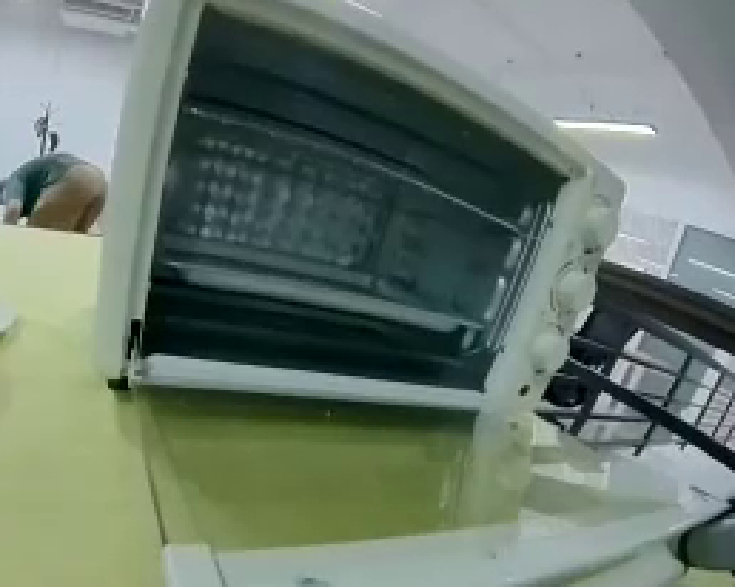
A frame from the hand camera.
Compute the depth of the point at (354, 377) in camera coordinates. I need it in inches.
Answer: 13.6 in
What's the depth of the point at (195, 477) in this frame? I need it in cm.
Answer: 20.2 cm
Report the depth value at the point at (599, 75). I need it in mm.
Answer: 4024 mm
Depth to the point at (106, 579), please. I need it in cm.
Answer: 11.9 cm
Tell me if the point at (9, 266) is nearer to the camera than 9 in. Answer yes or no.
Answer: no
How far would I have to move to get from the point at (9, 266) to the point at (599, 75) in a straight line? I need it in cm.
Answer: 491.9 cm
